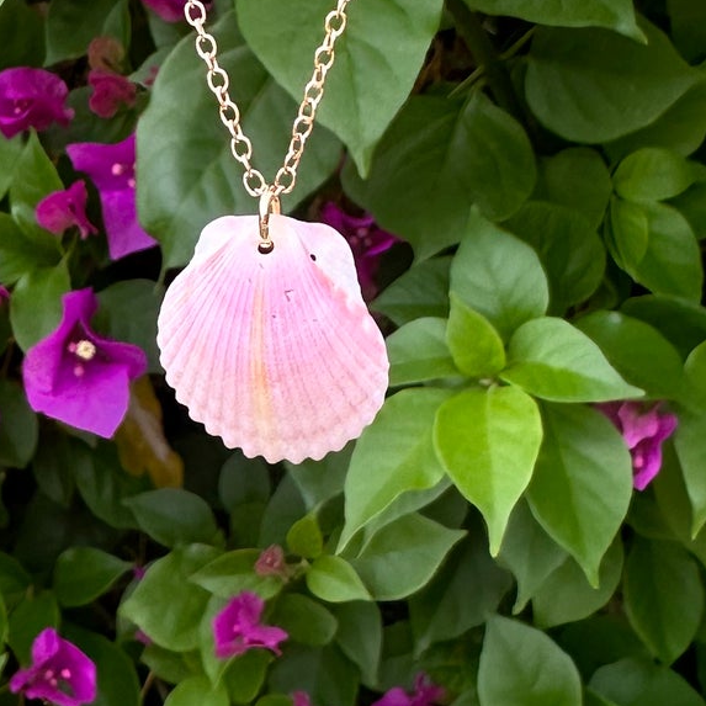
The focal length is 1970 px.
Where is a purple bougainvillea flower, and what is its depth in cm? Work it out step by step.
Position in the image: (80, 372)
Edges: (65, 293), (95, 436)
Size in pixels = sqrt((95 - 65)**2 + (436 - 293)**2) = 146 px
Real size ~ 3.5 cm
Distance from the camera = focal length * real size / size in pixels = 1970 * 3.5 / 146 = 47.2 cm
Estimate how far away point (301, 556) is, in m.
0.474
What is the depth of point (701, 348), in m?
0.428
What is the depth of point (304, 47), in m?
0.390
